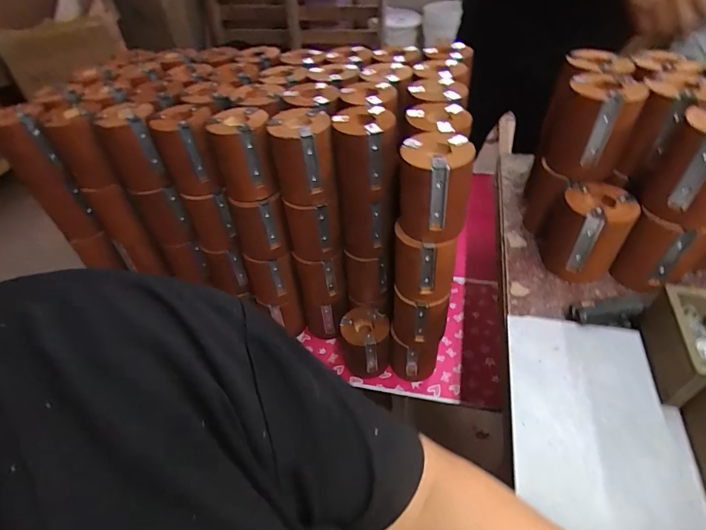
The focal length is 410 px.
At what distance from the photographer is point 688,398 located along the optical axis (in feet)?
1.193

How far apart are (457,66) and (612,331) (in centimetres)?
44.4

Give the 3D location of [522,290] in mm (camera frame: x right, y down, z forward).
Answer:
(211, 32, 508)

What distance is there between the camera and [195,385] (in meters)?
0.151

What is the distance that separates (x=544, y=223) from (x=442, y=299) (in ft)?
0.595

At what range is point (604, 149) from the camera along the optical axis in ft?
1.585

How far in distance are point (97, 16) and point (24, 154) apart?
5.468 feet

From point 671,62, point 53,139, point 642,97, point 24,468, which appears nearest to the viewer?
point 24,468

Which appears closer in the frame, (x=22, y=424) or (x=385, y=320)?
(x=22, y=424)

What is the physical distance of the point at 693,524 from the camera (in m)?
0.309

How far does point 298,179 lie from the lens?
529 millimetres

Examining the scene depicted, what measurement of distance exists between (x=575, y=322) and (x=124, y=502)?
458 millimetres

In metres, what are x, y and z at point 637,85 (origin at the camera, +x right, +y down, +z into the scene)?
(0.329, -0.207, 0.471)

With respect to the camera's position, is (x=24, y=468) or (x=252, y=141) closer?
(x=24, y=468)

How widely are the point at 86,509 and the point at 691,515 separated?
40.8cm

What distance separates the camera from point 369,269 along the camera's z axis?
2.126 ft

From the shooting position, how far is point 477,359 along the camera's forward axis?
2.314 feet

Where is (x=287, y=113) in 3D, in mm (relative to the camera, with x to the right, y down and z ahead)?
(-85, -198, 533)

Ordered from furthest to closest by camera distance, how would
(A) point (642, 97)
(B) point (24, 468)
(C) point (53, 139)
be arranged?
(C) point (53, 139), (A) point (642, 97), (B) point (24, 468)

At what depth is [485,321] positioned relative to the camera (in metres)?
0.763

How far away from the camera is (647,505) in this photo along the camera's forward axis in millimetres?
319

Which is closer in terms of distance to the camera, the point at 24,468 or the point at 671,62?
the point at 24,468

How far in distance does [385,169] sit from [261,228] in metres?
0.207
